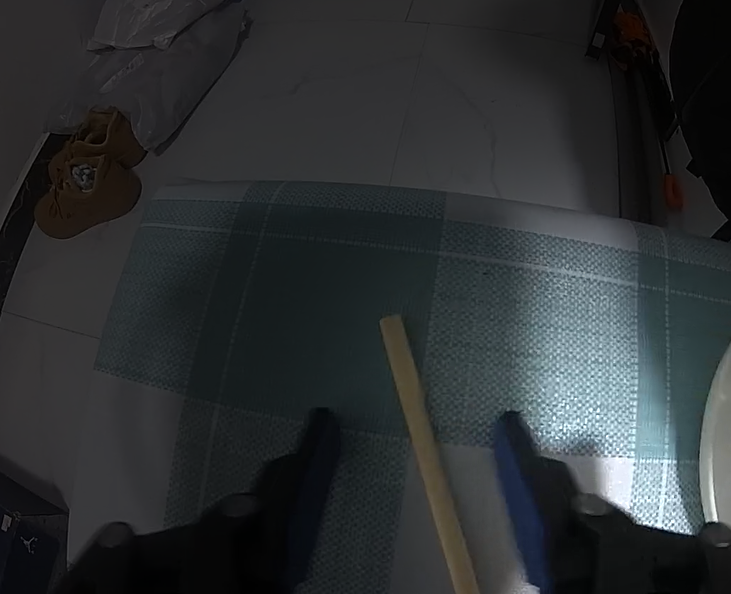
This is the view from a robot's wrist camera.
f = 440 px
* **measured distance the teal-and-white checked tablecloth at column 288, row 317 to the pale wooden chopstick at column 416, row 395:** 0.047 meters.
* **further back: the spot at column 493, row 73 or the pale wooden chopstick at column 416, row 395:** The spot at column 493, row 73.
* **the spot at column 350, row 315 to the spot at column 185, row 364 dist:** 0.058 meters.
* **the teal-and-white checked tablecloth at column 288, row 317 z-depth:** 0.138 meters.
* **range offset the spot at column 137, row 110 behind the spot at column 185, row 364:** 0.527 meters.
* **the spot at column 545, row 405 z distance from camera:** 0.119 meters.
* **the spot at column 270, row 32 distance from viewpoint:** 0.854 meters.
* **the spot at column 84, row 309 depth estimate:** 0.646 meters.
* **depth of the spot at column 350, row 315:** 0.136 meters.
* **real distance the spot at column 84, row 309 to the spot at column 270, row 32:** 0.702 meters.
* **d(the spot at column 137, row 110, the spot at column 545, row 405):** 0.810 meters.
